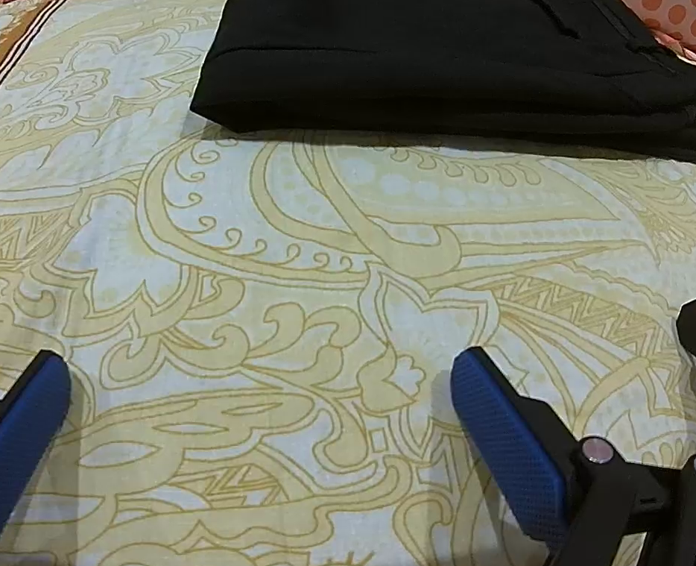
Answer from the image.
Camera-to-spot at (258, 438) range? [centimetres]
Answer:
Roughly 10.8 cm.
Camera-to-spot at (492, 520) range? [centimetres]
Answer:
Roughly 10.3 cm.
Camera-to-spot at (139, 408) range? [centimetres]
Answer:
Roughly 10.7 cm.
